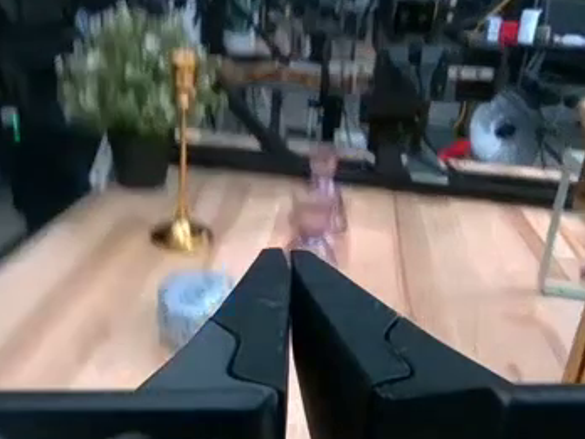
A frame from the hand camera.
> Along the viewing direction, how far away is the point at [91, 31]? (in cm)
Close to 61.6 cm.
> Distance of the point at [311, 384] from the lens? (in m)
Roughly 0.090 m from the viewpoint.
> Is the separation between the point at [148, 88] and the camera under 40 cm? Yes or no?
no
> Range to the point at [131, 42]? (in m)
0.602 m, roughly.
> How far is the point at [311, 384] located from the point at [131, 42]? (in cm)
About 59.1 cm.
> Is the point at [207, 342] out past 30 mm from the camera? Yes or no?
yes
